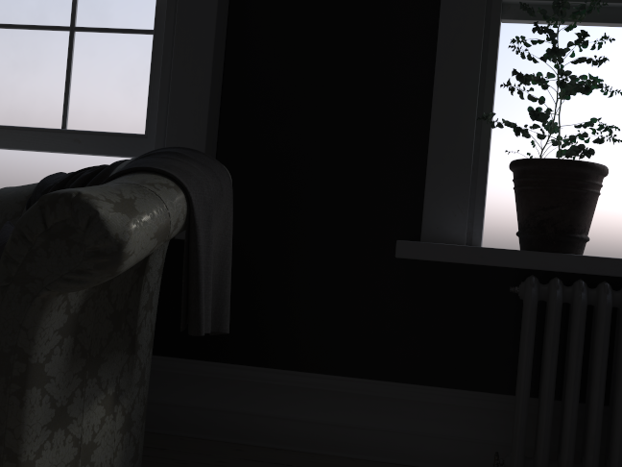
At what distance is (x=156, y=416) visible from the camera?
371cm

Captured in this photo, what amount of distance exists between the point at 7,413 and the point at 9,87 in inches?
89.4

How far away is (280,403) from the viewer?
3603mm

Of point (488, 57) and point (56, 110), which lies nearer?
point (488, 57)

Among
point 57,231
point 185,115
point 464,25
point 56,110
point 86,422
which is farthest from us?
point 56,110

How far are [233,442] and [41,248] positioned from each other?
1.82 meters

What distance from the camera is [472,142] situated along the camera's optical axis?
334cm

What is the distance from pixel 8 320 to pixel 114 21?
2.11 metres

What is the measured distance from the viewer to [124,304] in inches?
96.7

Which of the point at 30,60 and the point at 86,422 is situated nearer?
the point at 86,422

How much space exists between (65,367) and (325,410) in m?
1.58

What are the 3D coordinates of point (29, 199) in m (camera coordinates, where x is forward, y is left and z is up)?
(3.17, 1.02, 0.12)

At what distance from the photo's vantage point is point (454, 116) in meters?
3.36

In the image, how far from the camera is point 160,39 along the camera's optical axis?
375cm

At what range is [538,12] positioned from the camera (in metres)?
3.18

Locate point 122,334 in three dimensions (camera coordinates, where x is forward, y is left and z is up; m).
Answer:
(2.47, 0.54, -0.29)

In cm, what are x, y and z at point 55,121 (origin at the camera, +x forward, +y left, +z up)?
(388, 114, 50)

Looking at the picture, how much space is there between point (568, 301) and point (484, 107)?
2.76 ft

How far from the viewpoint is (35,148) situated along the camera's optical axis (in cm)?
387

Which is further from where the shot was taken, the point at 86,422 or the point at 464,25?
the point at 464,25

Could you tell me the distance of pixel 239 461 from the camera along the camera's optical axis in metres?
3.32

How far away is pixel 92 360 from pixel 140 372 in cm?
36

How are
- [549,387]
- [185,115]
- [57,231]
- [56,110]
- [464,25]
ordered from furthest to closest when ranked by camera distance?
1. [56,110]
2. [185,115]
3. [464,25]
4. [549,387]
5. [57,231]
